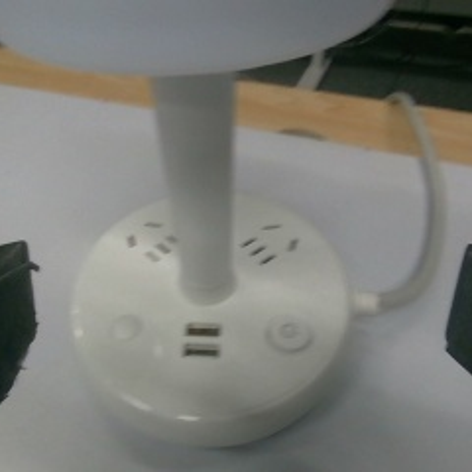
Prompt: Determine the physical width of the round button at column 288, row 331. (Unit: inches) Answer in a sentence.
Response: The real-world width of the round button at column 288, row 331 is close to 0.6 inches.

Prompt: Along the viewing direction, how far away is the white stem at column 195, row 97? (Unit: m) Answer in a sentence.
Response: From where the picture was taken, the white stem at column 195, row 97 is about 0.109 metres away.

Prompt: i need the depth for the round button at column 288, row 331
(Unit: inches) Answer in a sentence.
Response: The camera is separated from the round button at column 288, row 331 by 6.3 inches.

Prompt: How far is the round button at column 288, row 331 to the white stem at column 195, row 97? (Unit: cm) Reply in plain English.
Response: Straight-line distance, the round button at column 288, row 331 to the white stem at column 195, row 97: 9.5 centimetres.

